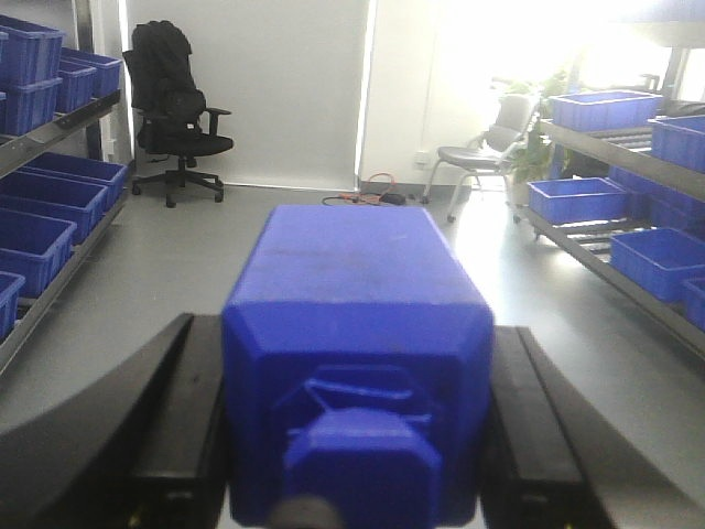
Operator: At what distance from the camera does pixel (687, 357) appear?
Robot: around 215.4 cm
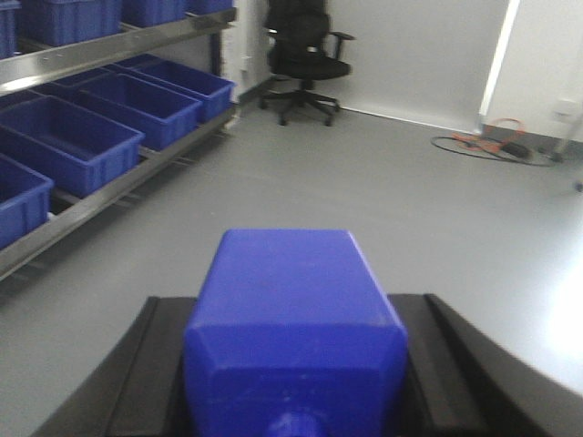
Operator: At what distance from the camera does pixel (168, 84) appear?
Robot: around 242.4 cm
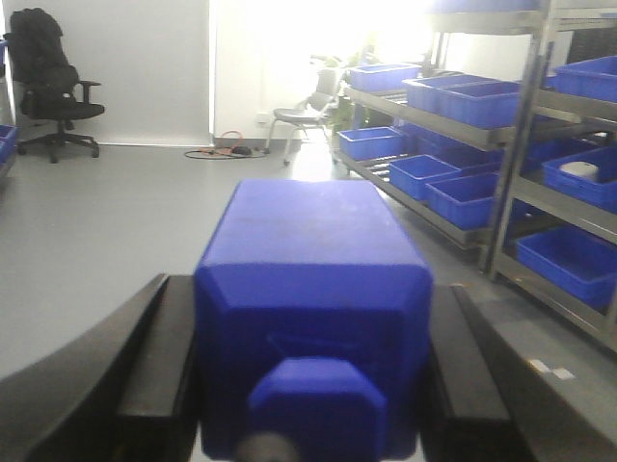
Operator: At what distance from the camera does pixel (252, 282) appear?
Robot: around 7.7 cm
